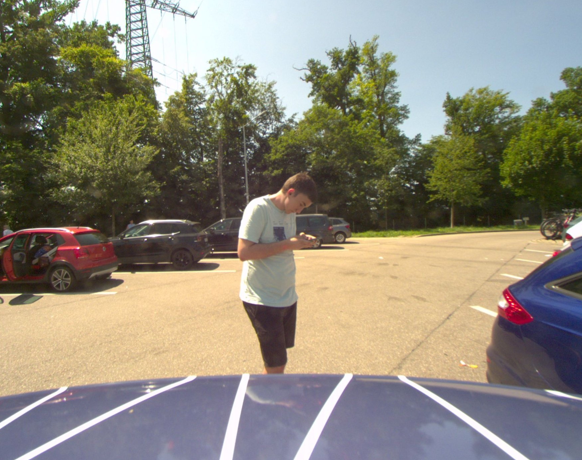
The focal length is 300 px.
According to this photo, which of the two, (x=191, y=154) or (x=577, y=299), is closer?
(x=577, y=299)

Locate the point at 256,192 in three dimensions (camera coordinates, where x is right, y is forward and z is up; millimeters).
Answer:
(-3379, 28343, 3536)

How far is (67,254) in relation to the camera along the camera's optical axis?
6.19m

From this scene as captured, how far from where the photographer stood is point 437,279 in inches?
330

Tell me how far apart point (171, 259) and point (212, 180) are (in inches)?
713

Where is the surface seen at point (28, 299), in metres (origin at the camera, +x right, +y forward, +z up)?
(-5.97, 6.15, -1.59)

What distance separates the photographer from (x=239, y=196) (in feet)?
87.5

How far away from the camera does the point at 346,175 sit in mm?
28640

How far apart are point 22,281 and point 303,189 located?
24079mm

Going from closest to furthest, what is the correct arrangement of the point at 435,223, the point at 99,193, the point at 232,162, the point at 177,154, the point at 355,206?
the point at 99,193 < the point at 177,154 < the point at 232,162 < the point at 355,206 < the point at 435,223

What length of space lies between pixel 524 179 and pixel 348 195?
14.3 m

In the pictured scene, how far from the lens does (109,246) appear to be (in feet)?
25.1

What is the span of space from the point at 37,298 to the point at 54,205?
52.7 ft

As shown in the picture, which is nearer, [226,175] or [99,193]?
[99,193]

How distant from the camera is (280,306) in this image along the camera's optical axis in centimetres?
200

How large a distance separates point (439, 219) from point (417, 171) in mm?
6063

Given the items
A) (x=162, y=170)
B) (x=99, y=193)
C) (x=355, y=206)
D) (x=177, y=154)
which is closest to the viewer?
(x=99, y=193)

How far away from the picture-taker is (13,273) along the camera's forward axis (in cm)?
562

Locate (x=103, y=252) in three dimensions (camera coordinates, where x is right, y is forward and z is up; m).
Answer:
(-4.68, 6.96, -0.56)

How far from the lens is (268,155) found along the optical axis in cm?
2788

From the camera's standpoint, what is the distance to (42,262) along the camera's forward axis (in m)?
6.32

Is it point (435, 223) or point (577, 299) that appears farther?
point (435, 223)

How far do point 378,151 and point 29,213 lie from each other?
29109 mm
